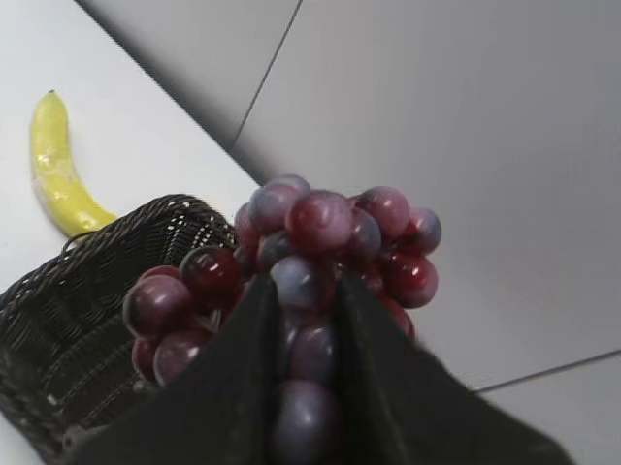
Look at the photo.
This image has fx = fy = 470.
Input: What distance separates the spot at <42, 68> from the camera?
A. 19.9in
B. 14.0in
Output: A
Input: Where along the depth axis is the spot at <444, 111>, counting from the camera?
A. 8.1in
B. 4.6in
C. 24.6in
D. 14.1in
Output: D
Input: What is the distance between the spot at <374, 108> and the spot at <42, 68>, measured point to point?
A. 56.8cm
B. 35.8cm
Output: B
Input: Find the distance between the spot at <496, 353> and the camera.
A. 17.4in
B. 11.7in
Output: A
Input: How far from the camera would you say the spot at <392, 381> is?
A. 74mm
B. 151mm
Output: A
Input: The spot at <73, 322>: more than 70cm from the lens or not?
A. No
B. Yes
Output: A
